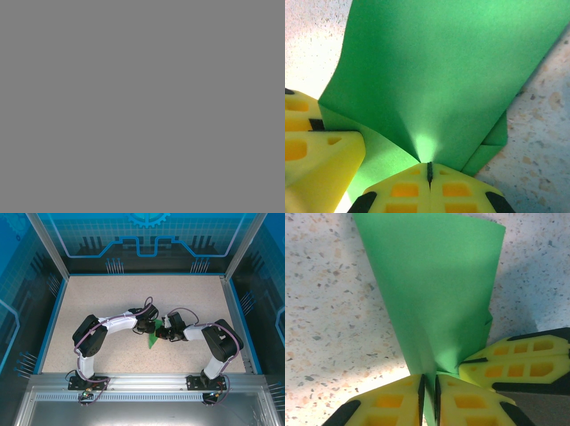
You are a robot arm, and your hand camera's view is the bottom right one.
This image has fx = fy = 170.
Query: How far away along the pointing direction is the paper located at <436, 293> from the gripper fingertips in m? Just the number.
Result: 0.039
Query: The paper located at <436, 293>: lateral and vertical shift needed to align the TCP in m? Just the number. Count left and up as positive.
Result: (-0.004, +0.037)
